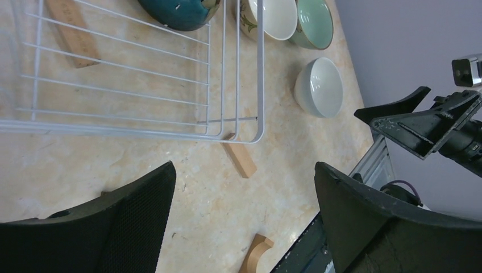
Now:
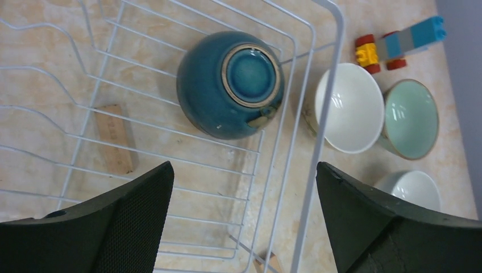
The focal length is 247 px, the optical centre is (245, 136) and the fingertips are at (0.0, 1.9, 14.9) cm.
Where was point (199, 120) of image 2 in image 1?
[155, 5]
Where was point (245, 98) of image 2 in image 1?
out of view
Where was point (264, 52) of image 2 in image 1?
out of view
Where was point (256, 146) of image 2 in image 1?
[205, 39]
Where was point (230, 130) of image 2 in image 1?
[188, 12]
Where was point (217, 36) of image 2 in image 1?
out of view
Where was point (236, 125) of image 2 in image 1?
[193, 5]
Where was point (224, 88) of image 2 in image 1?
out of view
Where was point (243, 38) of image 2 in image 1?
out of view
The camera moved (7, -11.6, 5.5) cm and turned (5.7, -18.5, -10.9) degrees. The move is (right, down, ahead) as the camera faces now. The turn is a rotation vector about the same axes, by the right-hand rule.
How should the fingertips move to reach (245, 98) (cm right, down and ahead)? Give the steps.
In image 1: out of view, so can't triangulate
Depth by eye ≈ 23.0 cm
Right of the camera = (x - centre x) * depth / focal length = (245 - 245) * 23.0 / 247 = 0.0 cm
Down from the camera = (y - centre y) * depth / focal length = (98 - 136) * 23.0 / 247 = -3.5 cm
From the fingertips = (right, down, depth) - fingertips = (0.0, -3.5, 23.0) - (0.0, 1.9, 14.9) = (0.0, -5.4, 8.1) cm
Is that point where the fingertips would close? no
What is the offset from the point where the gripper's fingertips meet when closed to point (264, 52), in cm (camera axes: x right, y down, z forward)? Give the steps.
In image 1: out of view, so can't triangulate
Depth by eye ≈ 23.7 cm
Right of the camera = (x - centre x) * depth / focal length = (264 - 245) * 23.7 / 247 = 1.8 cm
Down from the camera = (y - centre y) * depth / focal length = (52 - 136) * 23.7 / 247 = -8.1 cm
From the fingertips = (right, down, depth) - fingertips = (1.8, -8.1, 23.7) - (0.0, 1.9, 14.9) = (1.8, -10.0, 8.8) cm
Is that point where the fingertips would close? no
